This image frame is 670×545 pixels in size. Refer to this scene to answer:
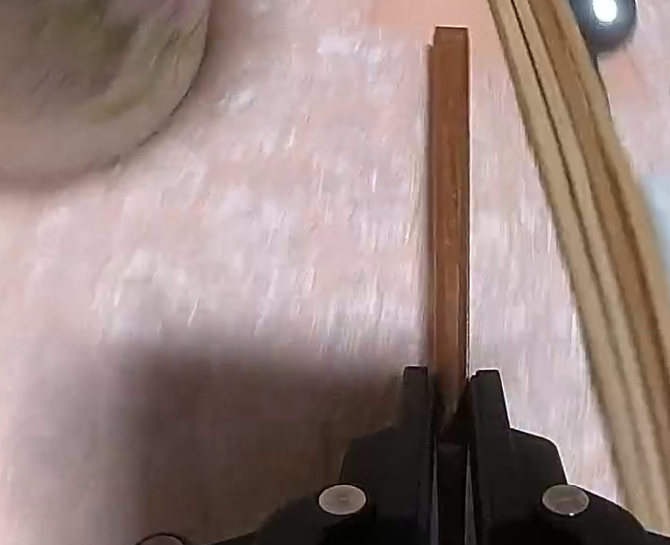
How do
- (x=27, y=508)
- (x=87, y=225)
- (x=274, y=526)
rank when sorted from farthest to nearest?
1. (x=87, y=225)
2. (x=27, y=508)
3. (x=274, y=526)

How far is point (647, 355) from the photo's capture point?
0.136 meters

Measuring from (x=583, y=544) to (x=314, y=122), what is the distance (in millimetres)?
124

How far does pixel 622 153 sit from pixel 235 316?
11.5cm

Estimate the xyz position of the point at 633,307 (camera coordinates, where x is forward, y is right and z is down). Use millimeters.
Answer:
(139, 78, 10)

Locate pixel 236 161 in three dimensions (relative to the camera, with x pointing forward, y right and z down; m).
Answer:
(0.149, -0.026, -0.028)

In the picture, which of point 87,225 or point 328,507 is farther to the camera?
point 87,225

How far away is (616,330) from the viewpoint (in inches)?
5.44

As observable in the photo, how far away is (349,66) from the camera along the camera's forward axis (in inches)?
6.40

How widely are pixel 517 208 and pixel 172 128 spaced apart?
0.096 m

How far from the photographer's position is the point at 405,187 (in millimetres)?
152

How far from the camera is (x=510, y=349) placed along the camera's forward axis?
14.0cm

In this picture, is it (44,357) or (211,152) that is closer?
(44,357)

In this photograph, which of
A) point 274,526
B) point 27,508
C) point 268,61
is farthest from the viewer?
point 268,61

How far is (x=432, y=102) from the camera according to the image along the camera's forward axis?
0.161 metres

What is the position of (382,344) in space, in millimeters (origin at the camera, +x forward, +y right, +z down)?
(137, 11, 17)

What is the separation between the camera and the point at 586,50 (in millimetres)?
164

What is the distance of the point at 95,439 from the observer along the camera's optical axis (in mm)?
122

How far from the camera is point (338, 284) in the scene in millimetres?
141

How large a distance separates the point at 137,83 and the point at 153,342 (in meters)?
0.058

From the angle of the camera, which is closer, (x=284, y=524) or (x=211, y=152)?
(x=284, y=524)

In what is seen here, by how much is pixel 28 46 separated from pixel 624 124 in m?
0.171

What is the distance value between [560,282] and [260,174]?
8.3 cm
